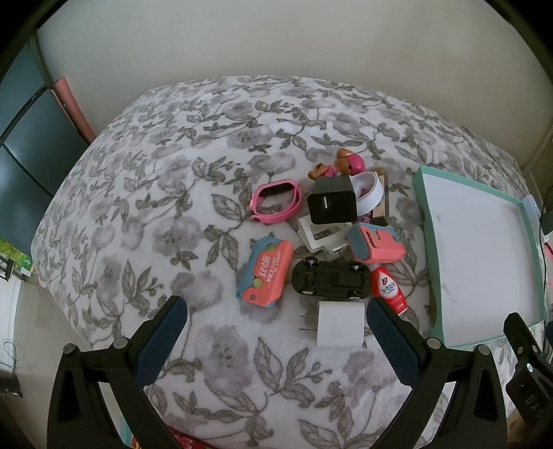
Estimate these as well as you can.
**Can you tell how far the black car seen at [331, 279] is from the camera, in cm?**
The camera is 19.1 cm from the black car seen at [331, 279].

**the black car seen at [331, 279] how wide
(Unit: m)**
0.034 m or so.

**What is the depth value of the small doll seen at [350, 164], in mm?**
237 mm.

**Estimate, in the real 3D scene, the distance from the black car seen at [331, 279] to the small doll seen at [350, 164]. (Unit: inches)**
Somewhere around 5.6 in.

